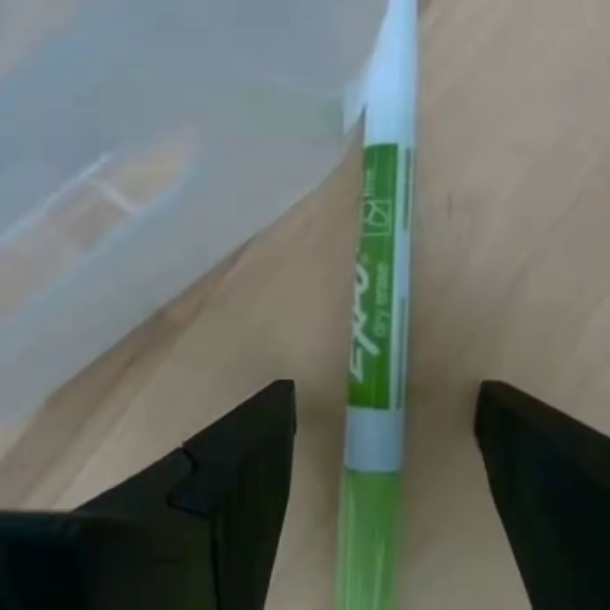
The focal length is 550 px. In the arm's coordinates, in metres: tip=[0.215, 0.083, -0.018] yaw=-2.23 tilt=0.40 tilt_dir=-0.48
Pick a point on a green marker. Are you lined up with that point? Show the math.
Green marker: at (377, 341)
Spot straight below the gripper: (372, 406)
Gap right in the picture ≈ 0.001 m
Gap up in the picture ≈ 0.013 m
Picture right, in the arm's axes = (cos(yaw), sin(yaw)) = (cos(-2.23), sin(-2.23)) = (-0.612, -0.790)
Picture up, in the arm's axes = (-sin(yaw), cos(yaw)) = (0.790, -0.612)
Move = gap right × picture right + gap up × picture up = 0.001 × (-0.612, -0.790) + 0.013 × (0.790, -0.612) = (0.010, -0.009) m
Goal = tip + move = (0.215, 0.083) + (0.010, -0.009) = (0.225, 0.074) m
Distance to move = √(0.010² + (-0.009)²) = 0.013 m
Lined up (within 0.02 m)? 0.013 < 0.02, so yes
